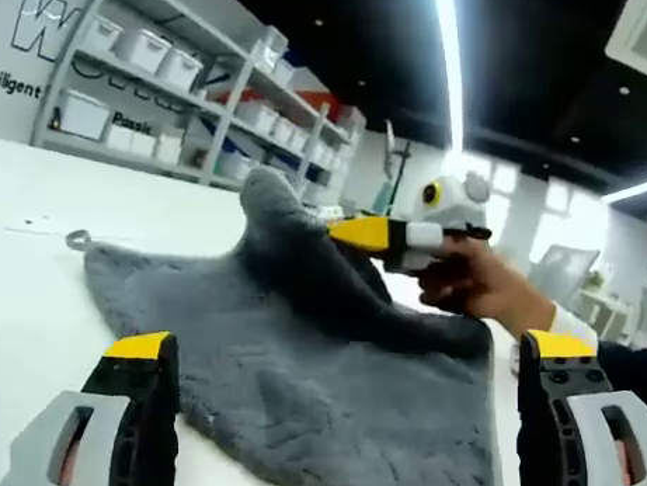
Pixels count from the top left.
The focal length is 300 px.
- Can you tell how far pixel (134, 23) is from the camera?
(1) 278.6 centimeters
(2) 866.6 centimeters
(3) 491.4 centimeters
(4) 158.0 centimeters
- 4
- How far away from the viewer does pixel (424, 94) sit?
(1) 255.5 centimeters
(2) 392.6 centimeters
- 2
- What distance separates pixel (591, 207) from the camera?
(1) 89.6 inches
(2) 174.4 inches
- 2
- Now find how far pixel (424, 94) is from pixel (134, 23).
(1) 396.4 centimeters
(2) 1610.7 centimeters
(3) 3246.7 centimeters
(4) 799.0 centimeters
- 1
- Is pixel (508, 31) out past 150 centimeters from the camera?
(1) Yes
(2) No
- 1
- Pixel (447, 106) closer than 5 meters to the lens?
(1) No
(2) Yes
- 2
